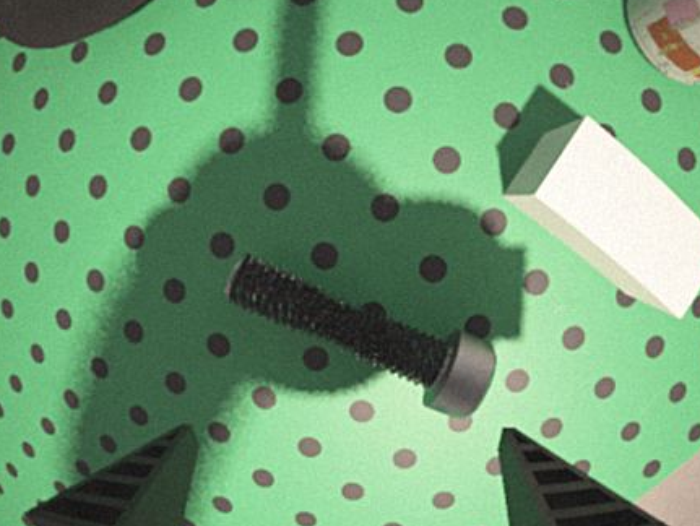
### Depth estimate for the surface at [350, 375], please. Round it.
About 18 centimeters

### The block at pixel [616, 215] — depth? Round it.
About 13 centimeters

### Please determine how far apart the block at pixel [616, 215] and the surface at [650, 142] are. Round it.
About 6 centimeters

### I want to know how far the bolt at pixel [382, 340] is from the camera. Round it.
About 16 centimeters

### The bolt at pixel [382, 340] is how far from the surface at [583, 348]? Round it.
About 9 centimeters

